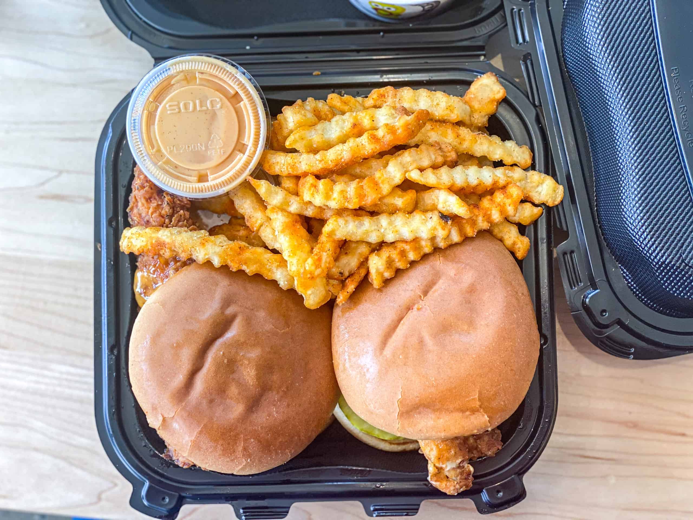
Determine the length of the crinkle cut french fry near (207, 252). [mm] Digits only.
81
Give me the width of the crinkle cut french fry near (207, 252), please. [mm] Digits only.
14
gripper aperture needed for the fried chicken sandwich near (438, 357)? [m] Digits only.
0.106
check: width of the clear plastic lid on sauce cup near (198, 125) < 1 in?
No.
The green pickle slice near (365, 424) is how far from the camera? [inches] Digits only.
12.6
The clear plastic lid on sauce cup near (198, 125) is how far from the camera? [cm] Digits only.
29.2
